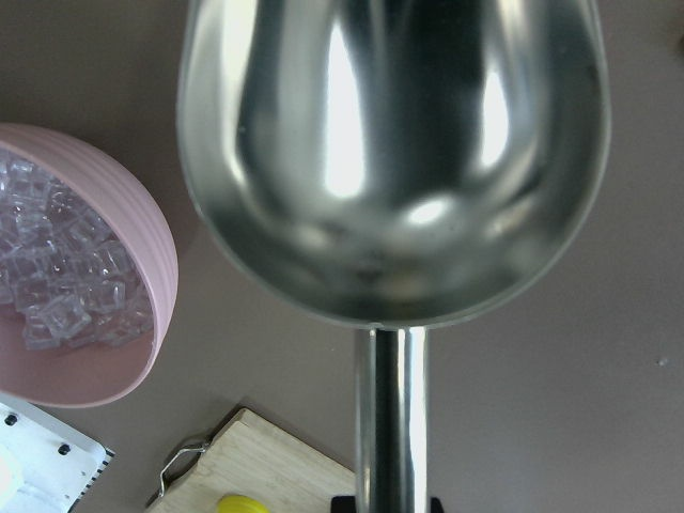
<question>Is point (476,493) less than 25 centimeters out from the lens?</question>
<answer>nope</answer>
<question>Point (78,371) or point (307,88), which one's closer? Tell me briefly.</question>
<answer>Should be point (307,88).</answer>
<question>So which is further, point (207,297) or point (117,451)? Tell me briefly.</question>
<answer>Point (117,451) is further away.</answer>
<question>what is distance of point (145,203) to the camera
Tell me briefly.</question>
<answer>30.6 centimeters.</answer>
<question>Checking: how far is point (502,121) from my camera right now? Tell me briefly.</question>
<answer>The camera is 10.9 centimeters from point (502,121).</answer>
